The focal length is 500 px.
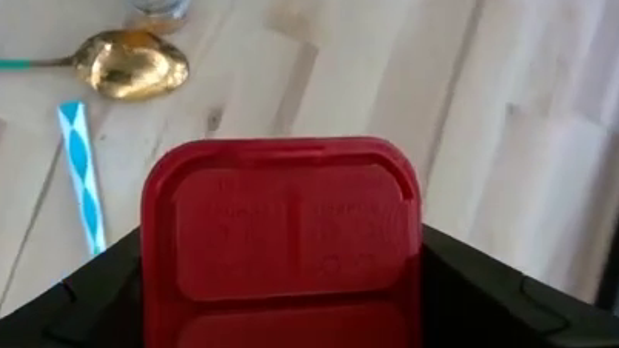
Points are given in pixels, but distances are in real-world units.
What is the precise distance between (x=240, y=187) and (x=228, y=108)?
0.238 m

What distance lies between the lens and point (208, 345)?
2.93 inches

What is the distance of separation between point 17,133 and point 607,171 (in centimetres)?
38.4

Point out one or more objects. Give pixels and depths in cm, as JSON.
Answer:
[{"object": "red lid", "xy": [281, 247], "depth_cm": 7.9}]

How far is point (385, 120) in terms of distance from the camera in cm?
33.2

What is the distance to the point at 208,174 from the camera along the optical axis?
0.077 metres

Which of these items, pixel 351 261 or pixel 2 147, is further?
pixel 2 147

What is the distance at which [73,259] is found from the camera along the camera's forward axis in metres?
0.286

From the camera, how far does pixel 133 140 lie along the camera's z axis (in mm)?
296

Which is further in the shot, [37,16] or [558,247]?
[558,247]

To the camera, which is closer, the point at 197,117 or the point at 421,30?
the point at 197,117

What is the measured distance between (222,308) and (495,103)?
0.312 metres

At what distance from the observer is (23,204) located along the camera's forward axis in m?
0.280

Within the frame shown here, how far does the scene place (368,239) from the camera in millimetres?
84

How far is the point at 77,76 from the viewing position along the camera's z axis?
0.288 m

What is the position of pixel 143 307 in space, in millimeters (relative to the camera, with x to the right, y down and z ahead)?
(-26, 21, 78)

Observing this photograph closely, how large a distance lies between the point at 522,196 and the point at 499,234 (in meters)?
0.030

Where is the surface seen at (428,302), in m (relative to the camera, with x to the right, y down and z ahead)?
(0.021, 0.023, 0.093)
